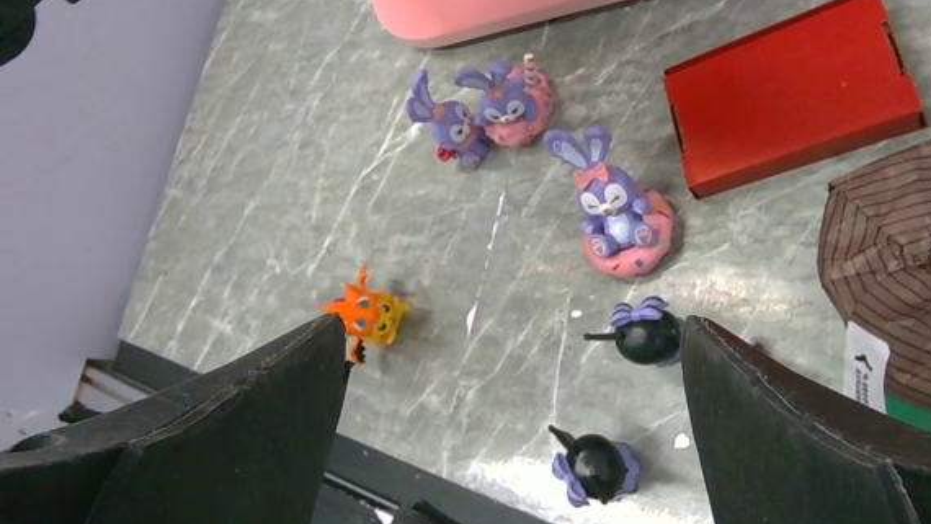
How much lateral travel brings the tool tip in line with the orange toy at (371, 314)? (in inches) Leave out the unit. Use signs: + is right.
-4.5
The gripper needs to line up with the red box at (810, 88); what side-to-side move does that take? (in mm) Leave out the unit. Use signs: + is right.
158
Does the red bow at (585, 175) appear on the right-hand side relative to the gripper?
yep
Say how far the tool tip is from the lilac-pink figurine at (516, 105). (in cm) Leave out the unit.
32.2
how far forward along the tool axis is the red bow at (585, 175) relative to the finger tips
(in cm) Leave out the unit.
20.4
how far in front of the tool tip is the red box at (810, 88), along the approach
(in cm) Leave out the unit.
22.0
